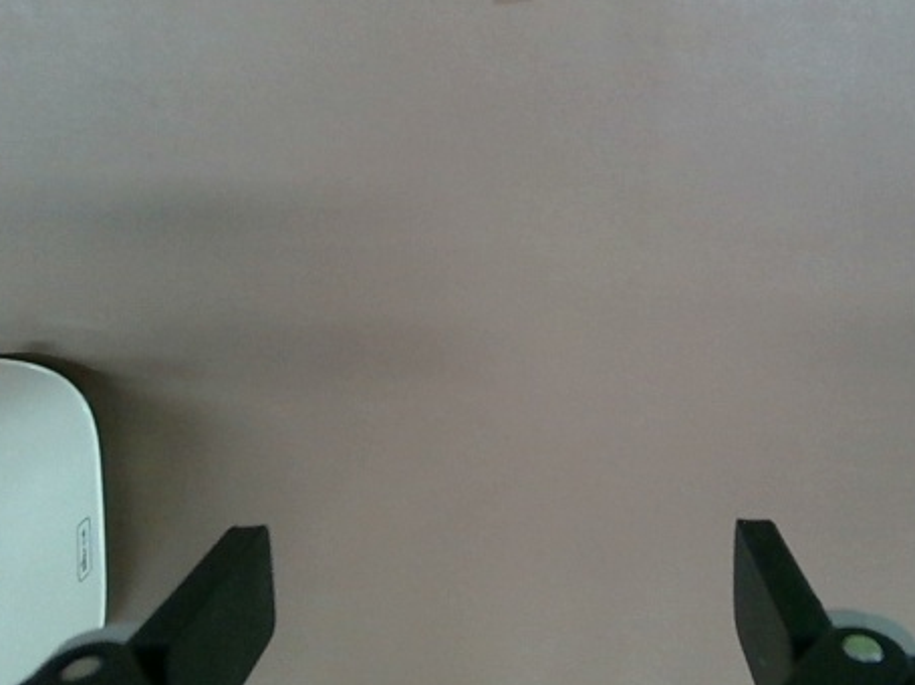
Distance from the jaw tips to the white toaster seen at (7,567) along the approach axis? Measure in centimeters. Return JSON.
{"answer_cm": 24.7}
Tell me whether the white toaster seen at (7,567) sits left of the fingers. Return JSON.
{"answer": true}
